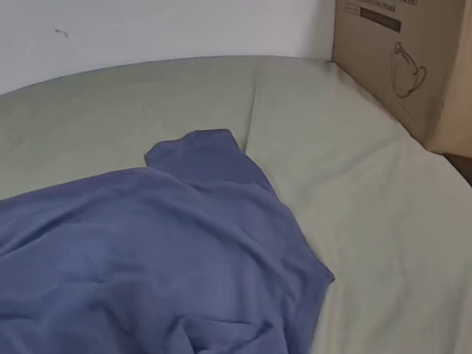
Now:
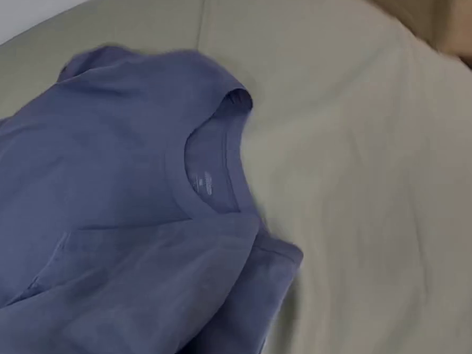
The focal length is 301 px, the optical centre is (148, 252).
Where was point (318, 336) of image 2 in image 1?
[330, 319]
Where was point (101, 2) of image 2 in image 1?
[165, 67]
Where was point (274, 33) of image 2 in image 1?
[306, 124]
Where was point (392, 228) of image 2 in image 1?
[380, 260]
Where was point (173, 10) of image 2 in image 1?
[229, 90]
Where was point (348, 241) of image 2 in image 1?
[350, 263]
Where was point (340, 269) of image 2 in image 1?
[344, 279]
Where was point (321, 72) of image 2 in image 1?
[338, 157]
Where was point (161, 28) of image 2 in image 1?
[219, 102]
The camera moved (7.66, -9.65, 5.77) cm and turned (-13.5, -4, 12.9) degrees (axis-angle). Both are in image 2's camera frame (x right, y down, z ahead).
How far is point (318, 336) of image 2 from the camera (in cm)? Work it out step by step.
Same point in image 1: (330, 319)
Lens distortion: too large to triangulate
Estimated depth ≈ 18.6 cm
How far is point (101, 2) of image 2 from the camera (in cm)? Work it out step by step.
Same point in image 1: (165, 67)
Lens distortion: too large to triangulate
Estimated depth ≈ 60.1 cm
